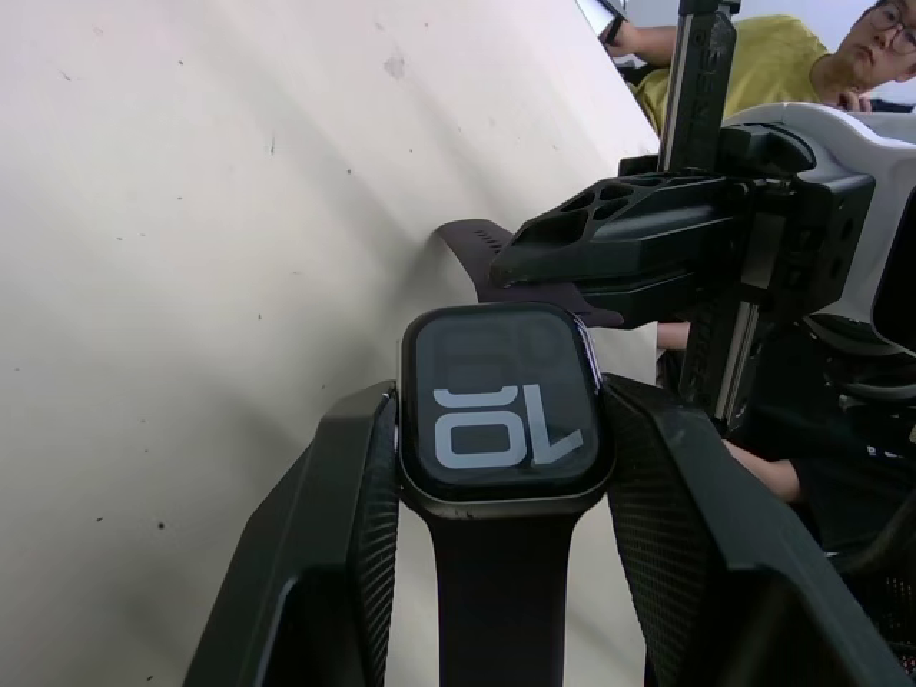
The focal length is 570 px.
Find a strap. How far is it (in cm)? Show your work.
Pixel: (501, 568)
Opposite edges: (440, 601), (564, 601)
Apparent span = 564 - 440 = 124 px
Physical span ≈ 2.1 cm
Depth = focal length · physical span / apparent span = 570 · 2.1 / 124 = 9.7 cm
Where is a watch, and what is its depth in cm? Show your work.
Pixel: (507, 450)
Opposite edges: (404, 495), (601, 495)
Apparent span = 601 - 404 = 197 px
Physical span ≈ 3.0 cm
Depth = focal length · physical span / apparent span = 570 · 3.0 / 197 = 8.7 cm
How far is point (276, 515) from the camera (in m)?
0.065
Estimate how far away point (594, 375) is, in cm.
9.5
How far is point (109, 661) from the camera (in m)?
0.101
